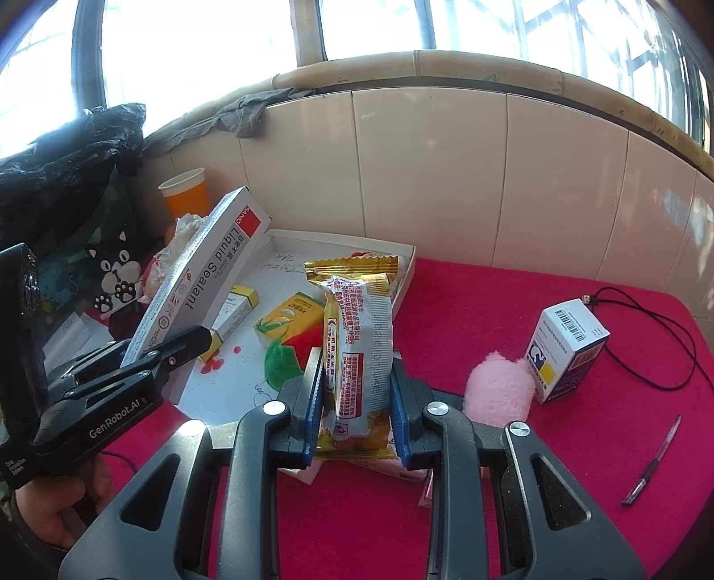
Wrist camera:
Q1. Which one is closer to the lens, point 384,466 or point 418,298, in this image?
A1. point 384,466

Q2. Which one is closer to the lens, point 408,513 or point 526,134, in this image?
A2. point 408,513

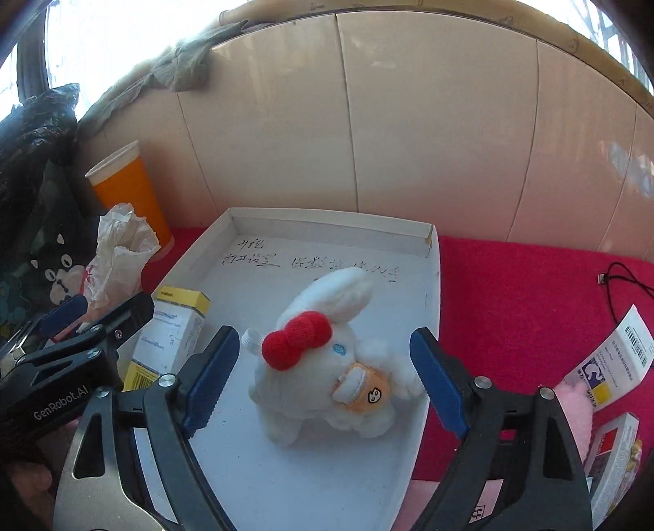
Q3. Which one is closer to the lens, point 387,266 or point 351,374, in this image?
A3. point 351,374

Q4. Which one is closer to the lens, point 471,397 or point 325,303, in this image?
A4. point 471,397

